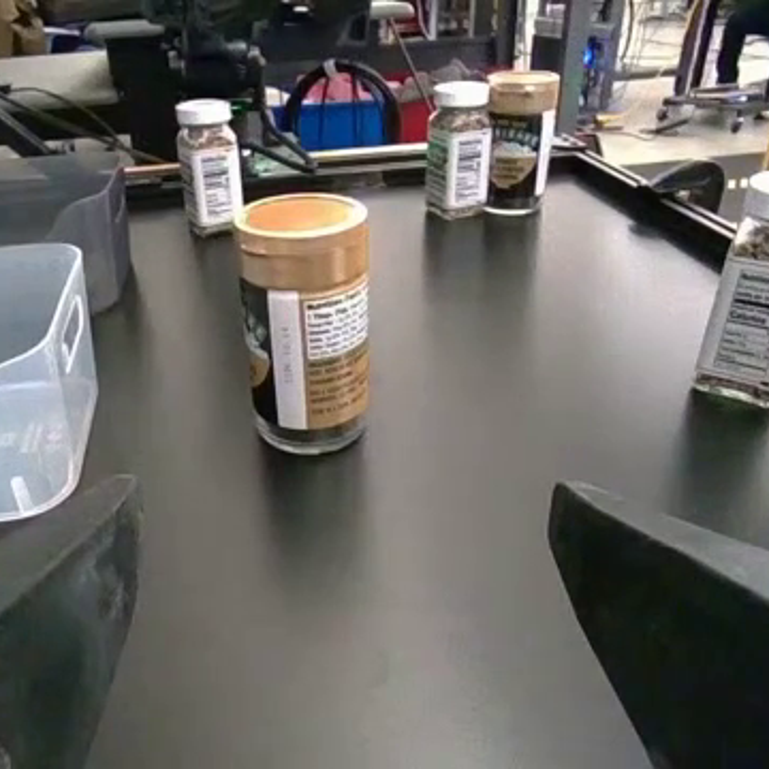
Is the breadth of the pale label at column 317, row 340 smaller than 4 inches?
yes
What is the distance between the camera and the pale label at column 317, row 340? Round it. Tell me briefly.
Roughly 12 inches from the viewpoint.
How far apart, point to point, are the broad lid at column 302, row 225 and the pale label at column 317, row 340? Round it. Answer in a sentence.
It comes to 2 inches.
